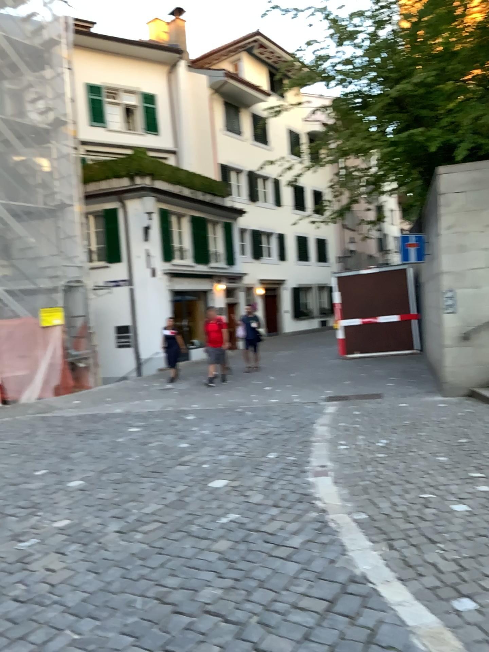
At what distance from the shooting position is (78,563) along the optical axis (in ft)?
10.7

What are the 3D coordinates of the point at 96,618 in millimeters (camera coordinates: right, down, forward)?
(-708, 1449, 2629)

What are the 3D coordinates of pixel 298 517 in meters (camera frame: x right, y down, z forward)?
(0.38, 1.38, 3.80)

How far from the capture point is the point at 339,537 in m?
3.40

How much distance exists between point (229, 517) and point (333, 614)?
4.63 ft

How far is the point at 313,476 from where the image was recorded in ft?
15.4

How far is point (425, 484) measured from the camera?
419 centimetres

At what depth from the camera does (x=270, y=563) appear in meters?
3.11

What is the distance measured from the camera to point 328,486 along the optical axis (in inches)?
173

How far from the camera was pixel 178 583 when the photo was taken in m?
2.93

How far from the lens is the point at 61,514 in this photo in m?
4.11

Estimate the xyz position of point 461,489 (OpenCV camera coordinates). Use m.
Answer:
(1.60, 1.25, 4.00)

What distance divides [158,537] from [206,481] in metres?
1.19

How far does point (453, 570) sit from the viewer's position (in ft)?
9.28
